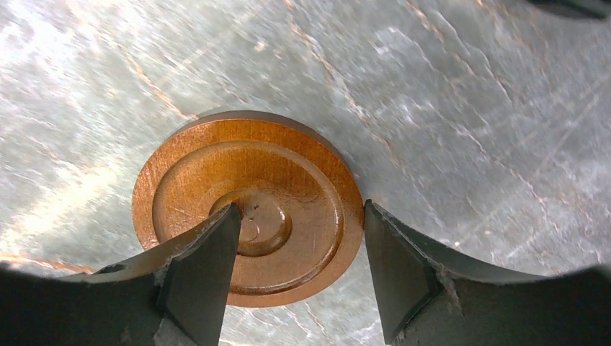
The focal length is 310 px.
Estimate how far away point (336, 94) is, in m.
0.132
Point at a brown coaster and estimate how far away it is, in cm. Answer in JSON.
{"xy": [247, 158], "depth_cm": 13.9}
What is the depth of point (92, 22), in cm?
11.7
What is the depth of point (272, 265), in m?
0.166
